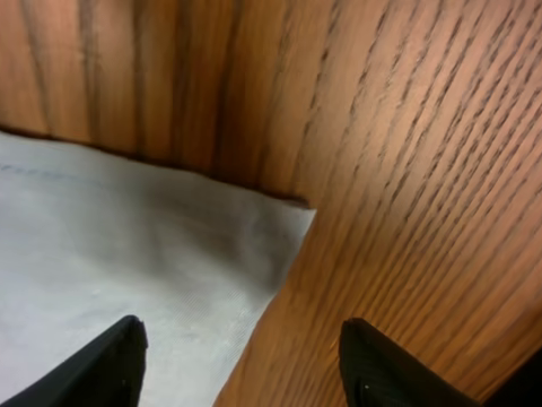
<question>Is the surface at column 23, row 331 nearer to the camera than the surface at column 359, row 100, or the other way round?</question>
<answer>surface at column 359, row 100</answer>
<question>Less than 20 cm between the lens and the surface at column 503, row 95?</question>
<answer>Yes</answer>
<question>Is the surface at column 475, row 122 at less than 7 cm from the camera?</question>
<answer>No</answer>
